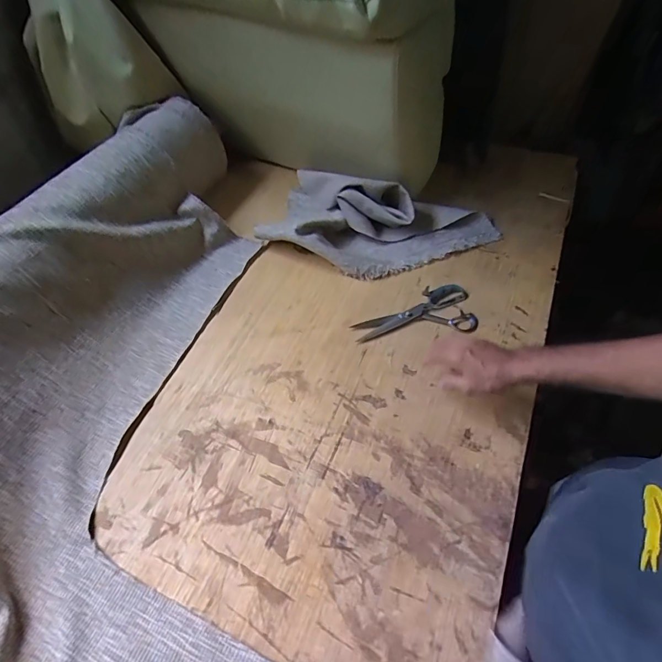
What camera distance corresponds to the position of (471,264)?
2.962ft

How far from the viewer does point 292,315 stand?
2.759 feet

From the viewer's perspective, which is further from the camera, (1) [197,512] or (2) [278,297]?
(2) [278,297]

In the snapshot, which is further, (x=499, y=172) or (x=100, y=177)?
(x=499, y=172)

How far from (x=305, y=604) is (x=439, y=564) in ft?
0.629

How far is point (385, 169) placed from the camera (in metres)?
0.971

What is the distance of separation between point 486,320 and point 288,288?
405mm

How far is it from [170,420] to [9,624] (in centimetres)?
32.6

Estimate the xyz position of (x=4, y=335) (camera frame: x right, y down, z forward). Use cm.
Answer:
(-54.3, 0.7, 69.2)

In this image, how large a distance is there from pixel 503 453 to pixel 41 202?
0.910 metres

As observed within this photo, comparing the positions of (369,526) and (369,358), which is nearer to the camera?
(369,526)

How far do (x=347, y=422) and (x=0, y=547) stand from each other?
0.541 metres

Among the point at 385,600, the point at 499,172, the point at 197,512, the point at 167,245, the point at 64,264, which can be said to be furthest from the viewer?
the point at 499,172

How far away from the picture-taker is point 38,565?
605 millimetres

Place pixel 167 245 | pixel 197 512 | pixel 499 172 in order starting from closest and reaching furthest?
1. pixel 197 512
2. pixel 167 245
3. pixel 499 172

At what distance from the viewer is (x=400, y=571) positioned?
1.902ft

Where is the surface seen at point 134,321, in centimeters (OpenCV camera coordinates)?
(-39.4, -1.8, 83.5)

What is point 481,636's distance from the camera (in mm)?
533

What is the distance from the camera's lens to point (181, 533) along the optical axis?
62.6 cm

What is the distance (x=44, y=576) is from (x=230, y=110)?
986 millimetres

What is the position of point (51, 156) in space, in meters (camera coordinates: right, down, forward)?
(-0.736, -0.460, 1.098)

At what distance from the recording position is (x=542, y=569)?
0.426 m

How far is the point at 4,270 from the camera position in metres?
0.696
